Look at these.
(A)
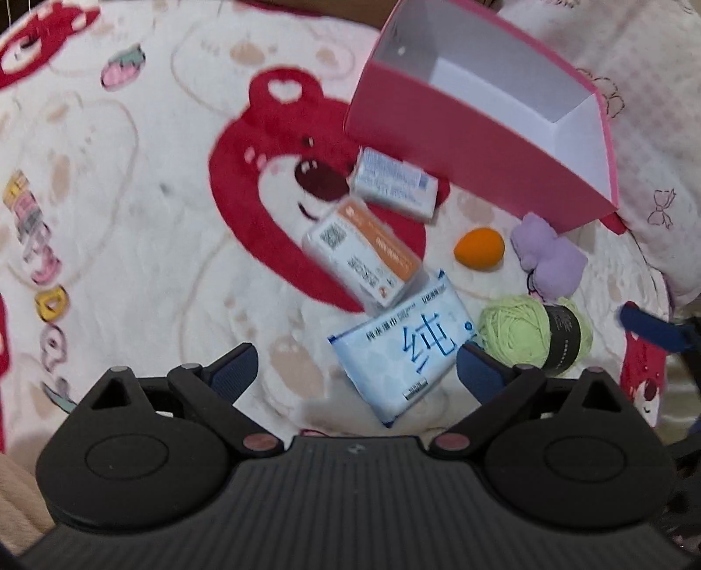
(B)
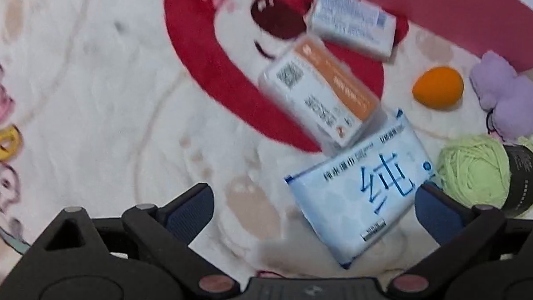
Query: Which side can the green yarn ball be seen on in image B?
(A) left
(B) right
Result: B
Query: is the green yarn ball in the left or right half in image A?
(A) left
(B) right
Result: B
